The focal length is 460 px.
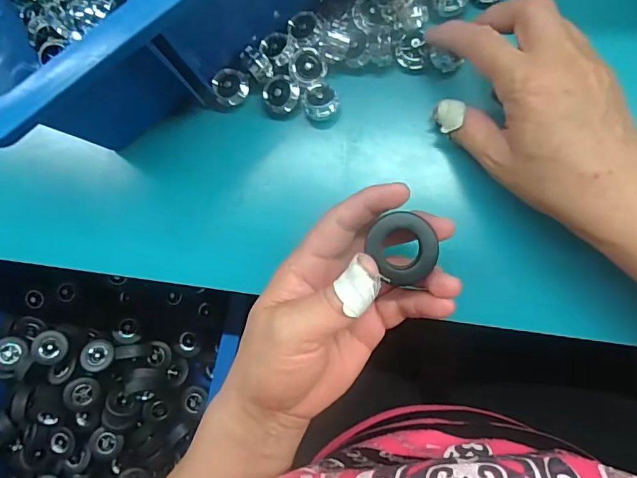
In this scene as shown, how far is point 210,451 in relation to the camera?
266 millimetres

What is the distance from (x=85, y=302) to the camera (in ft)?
1.719

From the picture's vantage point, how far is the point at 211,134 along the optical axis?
1.138 feet

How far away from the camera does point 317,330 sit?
226 millimetres

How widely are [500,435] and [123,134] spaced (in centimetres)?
33.0

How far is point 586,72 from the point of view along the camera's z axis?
0.230 meters

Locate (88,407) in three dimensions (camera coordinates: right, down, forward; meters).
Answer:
(-0.252, 0.185, 0.501)

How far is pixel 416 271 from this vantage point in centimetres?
23.4

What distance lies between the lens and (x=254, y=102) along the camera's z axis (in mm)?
322

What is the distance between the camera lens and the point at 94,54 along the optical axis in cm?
21.5

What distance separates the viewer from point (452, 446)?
29.5cm

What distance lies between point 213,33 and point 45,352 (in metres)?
0.391

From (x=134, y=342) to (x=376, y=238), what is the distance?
38.8 cm

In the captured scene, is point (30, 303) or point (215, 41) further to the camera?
point (30, 303)

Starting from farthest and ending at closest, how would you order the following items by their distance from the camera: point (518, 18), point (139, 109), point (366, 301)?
point (139, 109), point (518, 18), point (366, 301)

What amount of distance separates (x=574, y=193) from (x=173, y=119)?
0.259 meters

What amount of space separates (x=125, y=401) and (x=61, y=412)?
78mm

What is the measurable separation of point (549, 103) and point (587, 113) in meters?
0.019

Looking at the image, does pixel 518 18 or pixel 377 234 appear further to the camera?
pixel 518 18

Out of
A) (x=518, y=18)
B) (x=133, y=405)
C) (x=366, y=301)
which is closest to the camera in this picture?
(x=366, y=301)

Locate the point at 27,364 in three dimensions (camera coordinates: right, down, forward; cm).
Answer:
(-31.8, 13.7, 50.0)

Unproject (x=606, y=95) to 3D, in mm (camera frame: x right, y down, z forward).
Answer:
(145, -72, 230)
